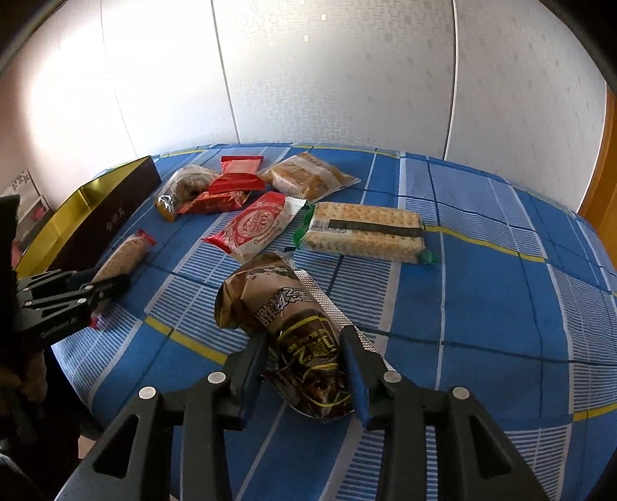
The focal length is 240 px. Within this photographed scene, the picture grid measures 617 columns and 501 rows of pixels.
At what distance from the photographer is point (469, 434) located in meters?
0.043

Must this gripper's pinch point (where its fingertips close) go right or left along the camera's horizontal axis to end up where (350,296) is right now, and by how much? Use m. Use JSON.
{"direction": "right", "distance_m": 0.029}

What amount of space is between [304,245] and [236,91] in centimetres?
37.1

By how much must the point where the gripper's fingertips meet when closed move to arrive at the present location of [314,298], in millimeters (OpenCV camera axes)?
(4, -22, -8)

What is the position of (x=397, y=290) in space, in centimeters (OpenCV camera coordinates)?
(6.3, 1.4, 15.0)

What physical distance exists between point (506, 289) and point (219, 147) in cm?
47.2

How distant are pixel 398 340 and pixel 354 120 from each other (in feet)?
1.149

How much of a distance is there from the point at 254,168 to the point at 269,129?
0.615 feet

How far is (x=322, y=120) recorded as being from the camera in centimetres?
34.4

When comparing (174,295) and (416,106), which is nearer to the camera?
(174,295)

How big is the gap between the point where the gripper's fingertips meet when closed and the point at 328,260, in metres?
0.064

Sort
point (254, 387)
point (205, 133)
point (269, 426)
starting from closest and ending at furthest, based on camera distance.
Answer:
point (254, 387) → point (269, 426) → point (205, 133)

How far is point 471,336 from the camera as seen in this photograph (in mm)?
118

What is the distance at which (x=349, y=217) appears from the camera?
0.591 feet

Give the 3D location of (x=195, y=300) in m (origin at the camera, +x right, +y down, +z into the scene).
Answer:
(-0.081, 0.023, 0.163)

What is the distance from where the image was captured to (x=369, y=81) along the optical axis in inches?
10.50

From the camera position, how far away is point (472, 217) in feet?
0.631

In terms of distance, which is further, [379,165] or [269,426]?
[379,165]

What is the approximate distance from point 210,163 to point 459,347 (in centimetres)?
39.5

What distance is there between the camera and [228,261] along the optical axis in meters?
0.187

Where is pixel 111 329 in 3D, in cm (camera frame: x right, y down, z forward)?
(-16.5, 5.2, 14.9)

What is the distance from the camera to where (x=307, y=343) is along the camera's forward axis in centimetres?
10.3

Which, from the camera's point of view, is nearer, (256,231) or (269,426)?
(269,426)

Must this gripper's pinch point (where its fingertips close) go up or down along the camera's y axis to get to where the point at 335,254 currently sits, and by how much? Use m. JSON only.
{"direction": "up", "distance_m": 0.047}

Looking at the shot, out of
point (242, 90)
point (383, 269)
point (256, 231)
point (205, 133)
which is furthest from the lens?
point (205, 133)

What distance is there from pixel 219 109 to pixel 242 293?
440 millimetres

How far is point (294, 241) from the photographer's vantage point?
7.00 inches
